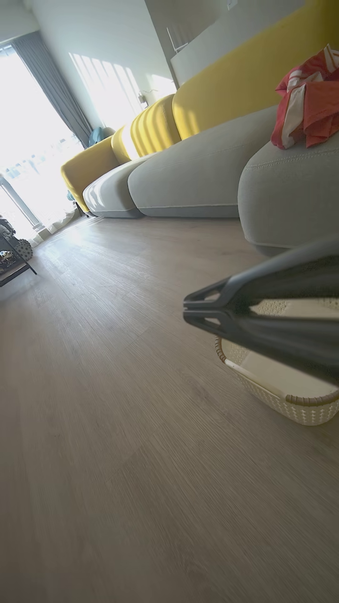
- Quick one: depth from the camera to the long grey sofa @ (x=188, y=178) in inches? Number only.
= 45.3
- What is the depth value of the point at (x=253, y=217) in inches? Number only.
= 26.3
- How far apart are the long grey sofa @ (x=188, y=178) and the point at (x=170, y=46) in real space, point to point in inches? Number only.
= 60.5
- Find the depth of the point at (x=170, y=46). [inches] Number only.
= 68.1
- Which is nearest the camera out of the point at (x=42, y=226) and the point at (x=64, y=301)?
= point at (x=64, y=301)
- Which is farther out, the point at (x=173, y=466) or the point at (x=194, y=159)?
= point at (x=194, y=159)
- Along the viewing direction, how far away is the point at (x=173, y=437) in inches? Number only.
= 20.4
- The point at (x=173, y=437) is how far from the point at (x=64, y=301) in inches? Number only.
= 43.9
